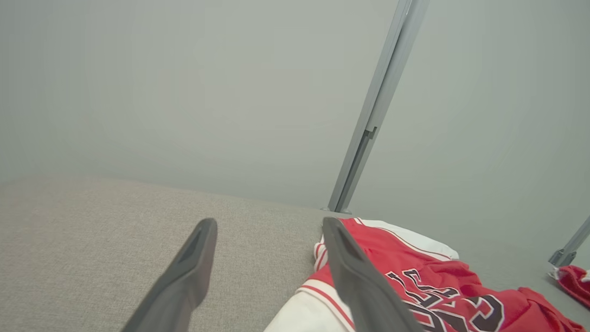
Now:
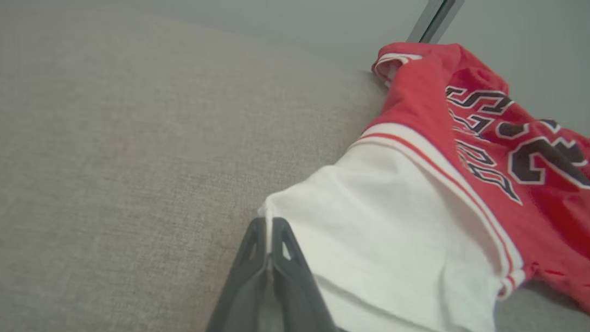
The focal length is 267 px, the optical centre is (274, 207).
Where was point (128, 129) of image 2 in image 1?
[157, 278]
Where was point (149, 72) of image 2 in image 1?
[165, 238]
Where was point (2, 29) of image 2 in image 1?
[69, 216]
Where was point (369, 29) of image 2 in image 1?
[310, 172]
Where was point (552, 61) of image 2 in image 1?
[449, 176]
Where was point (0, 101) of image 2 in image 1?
[81, 268]
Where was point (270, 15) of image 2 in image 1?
[239, 170]
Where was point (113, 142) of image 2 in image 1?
[149, 287]
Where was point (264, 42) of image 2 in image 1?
[234, 202]
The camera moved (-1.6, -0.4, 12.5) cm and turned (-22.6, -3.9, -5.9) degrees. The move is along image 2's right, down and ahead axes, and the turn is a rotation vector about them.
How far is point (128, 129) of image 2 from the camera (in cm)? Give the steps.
Match in image 1: (157, 278)
Lens distortion: small
With the camera's turn undone = (157, 278) rotated by (22.6, 3.9, 5.9) degrees = (179, 160)
Shift in x = 179 − 128 = 51 px
Pixels from centre = 179 − 274 = -95 px
Depth = (focal length × move right − pixels from centre × move ahead) ÷ shift = (267 × (-1.6) − (-95) × 12.5) ÷ 51 = (-427.2 − (-1187.5)) ÷ 51 = 760.3 ÷ 51 = 14.9 cm
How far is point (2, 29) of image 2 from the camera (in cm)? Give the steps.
Match in image 1: (69, 216)
Lens distortion: too large to triangulate
Depth by eye ≈ 19.0 cm
